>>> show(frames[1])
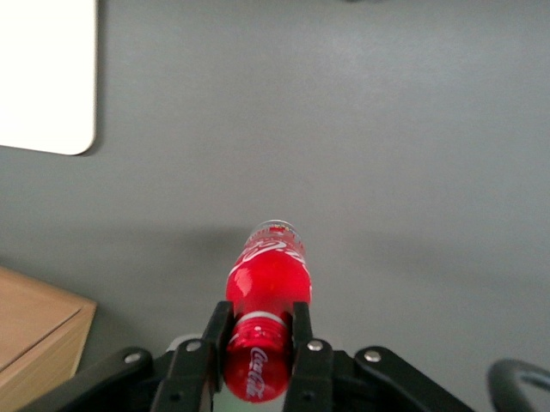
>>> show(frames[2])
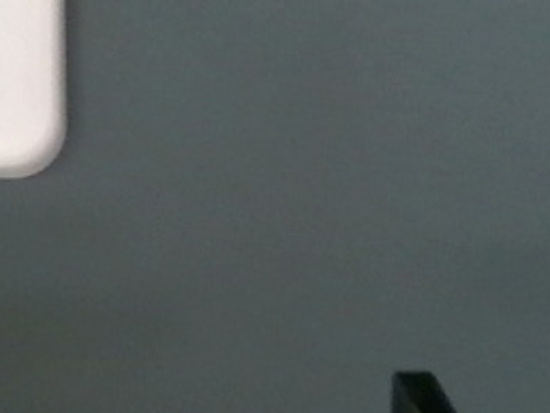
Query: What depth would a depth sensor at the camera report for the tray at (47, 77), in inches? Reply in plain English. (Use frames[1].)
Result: Around 18.0 in.
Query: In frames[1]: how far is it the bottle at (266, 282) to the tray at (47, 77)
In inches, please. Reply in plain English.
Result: I'd say 19.1 in.
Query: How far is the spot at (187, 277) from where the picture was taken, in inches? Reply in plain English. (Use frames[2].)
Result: The depth is 21.1 in.
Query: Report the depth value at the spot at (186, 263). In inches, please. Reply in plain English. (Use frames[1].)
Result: Depth: 20.0 in.
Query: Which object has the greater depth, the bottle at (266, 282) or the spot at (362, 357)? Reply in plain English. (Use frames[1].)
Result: That would be the bottle at (266, 282).
